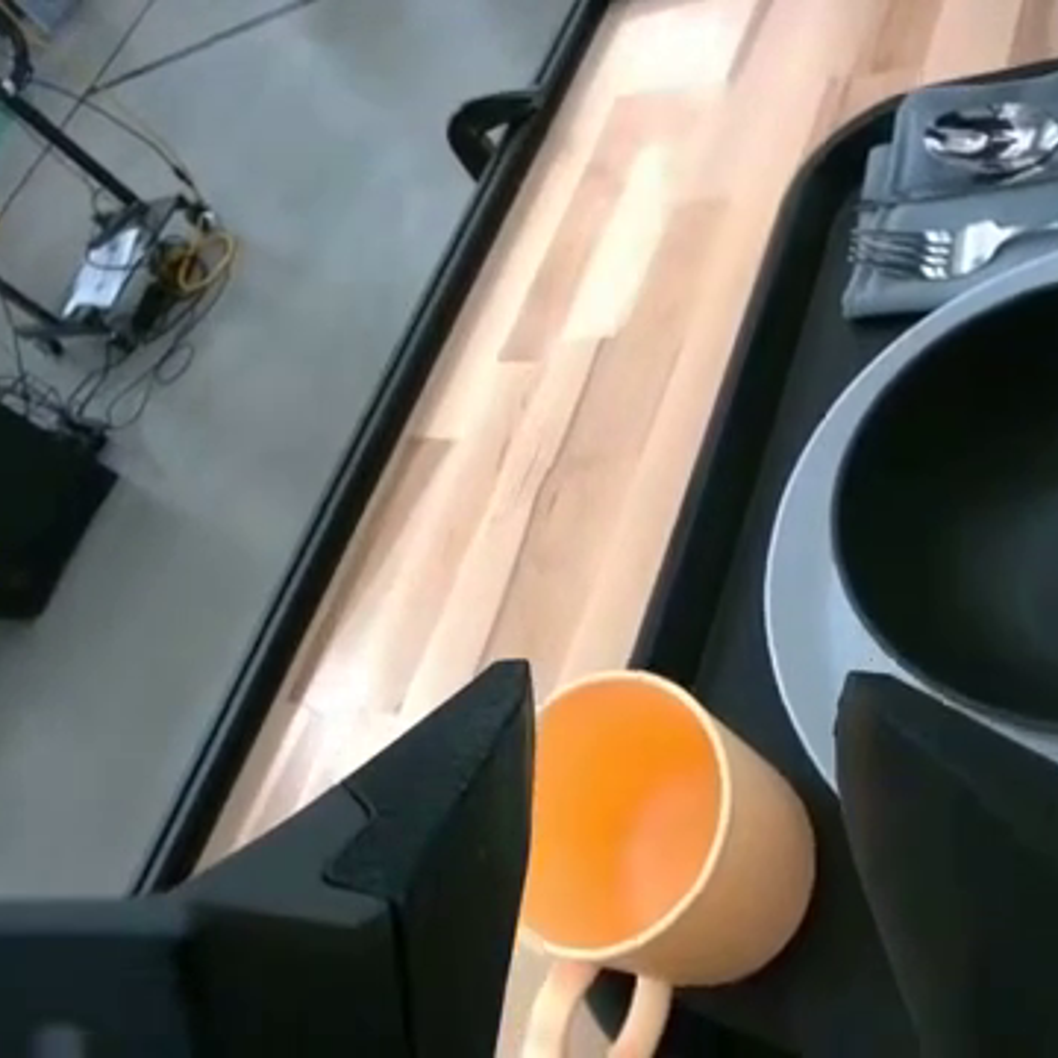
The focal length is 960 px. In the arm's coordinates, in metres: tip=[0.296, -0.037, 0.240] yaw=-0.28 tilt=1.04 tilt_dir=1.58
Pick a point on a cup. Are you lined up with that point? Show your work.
Cup: pixel (650, 839)
Where the gripper would land if lowered vertically: (985, 1024)
Error right in the picture ≈ -0.102 m
Error up in the picture ≈ 0.068 m
Picture right, in the arm's axes = (cos(yaw), sin(yaw)) = (cos(-0.28), sin(-0.28)) = (0.961, -0.276)
Picture up, in the arm's axes = (-sin(yaw), cos(yaw)) = (0.276, 0.961)
Move = error right * picture right + error up * picture up = -0.102 * (0.961, -0.276) + 0.068 * (0.276, 0.961) = (-0.079, 0.093) m
New position = tip + move = (0.296, -0.037) + (-0.079, 0.093) = (0.217, 0.056) m
Length of the move = sqrt((-0.079)^2 + 0.093^2) = 0.122 m
Lined up (within 0.02 m)? 0.122 >= 0.02, so no
